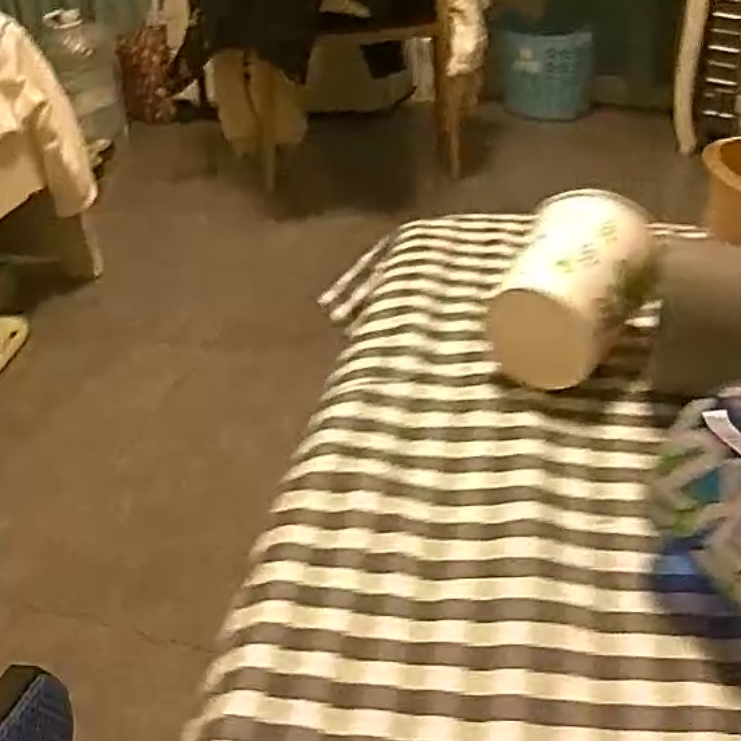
Input: Would the white paper cup be on the left or right hand side of a person looking over the camera's shoulder?
Output: right
Input: In a selfie-style mirrored version of this photo, is the white paper cup on the right side?
Output: no
